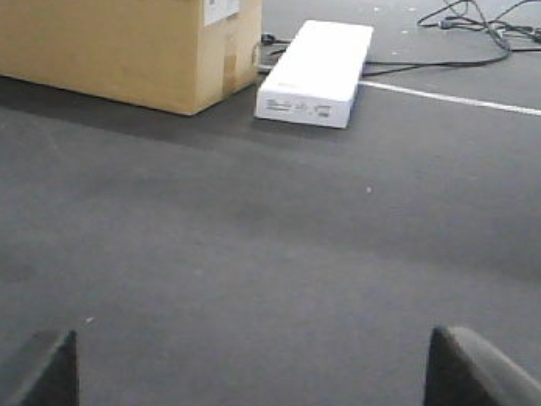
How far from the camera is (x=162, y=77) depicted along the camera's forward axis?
1.142m

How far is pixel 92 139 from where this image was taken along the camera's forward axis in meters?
1.033

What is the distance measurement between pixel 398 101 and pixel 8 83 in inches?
25.57

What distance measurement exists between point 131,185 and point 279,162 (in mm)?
208

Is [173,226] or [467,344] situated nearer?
[467,344]

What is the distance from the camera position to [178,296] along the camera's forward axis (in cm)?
68.9

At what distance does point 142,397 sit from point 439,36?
1489mm

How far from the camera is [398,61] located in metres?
1.584

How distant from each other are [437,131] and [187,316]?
2.141 feet

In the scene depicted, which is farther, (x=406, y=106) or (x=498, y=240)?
(x=406, y=106)

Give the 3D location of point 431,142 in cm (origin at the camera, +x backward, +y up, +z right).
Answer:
(-113.9, 9.0, 23.6)

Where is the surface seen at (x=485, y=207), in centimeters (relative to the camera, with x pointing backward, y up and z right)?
(-92.8, -0.5, 25.7)

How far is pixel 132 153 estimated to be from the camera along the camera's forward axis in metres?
0.997

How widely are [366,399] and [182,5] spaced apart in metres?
0.692

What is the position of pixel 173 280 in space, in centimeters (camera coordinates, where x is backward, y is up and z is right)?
(-71.3, -7.2, -9.0)

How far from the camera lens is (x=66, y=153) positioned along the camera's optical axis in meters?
0.980

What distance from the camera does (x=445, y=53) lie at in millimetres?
1692

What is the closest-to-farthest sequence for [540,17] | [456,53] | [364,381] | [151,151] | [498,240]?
[364,381] < [498,240] < [151,151] < [456,53] < [540,17]

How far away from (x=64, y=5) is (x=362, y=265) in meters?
0.665

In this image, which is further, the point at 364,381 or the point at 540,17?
the point at 540,17

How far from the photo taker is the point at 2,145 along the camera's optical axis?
990mm

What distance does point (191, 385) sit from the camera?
57.9cm

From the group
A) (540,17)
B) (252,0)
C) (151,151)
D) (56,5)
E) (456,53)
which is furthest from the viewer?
(540,17)
